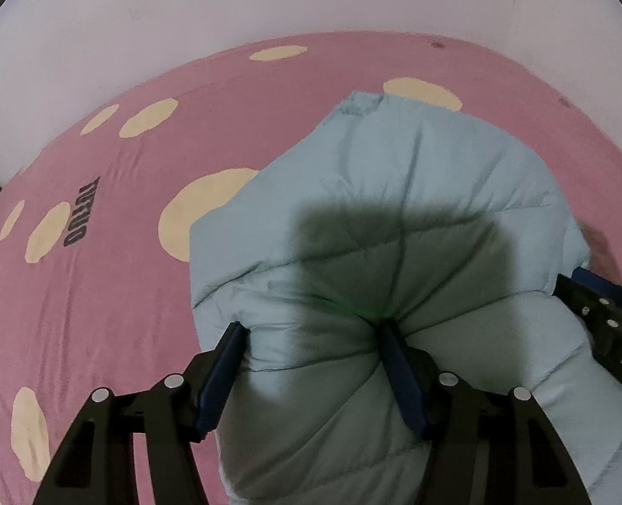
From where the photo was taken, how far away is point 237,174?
215 millimetres

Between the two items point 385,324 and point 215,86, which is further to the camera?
point 215,86

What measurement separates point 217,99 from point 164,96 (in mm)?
141

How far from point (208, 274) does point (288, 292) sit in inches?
1.92

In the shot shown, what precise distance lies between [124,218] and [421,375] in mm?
255

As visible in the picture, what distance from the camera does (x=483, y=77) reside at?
31.5cm

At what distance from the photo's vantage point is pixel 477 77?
31.0 centimetres

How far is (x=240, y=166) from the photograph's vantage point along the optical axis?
0.213 meters

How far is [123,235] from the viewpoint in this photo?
192mm

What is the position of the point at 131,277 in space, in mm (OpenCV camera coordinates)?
(-136, 18, 169)

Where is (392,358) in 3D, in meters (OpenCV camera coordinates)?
(0.030, 0.039, 0.090)

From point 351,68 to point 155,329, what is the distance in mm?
381

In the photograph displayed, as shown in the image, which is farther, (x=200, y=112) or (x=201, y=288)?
(x=200, y=112)

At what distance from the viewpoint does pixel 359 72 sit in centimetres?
29.7

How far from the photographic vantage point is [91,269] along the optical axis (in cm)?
17.7

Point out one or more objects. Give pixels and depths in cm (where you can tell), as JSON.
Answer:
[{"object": "pink bed sheet", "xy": [93, 285], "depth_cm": 16.9}, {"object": "pale wall", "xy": [268, 6]}, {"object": "light blue quilted puffer jacket", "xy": [399, 189]}]

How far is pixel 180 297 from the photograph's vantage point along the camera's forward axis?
15.9 centimetres

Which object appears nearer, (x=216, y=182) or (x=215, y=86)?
(x=216, y=182)
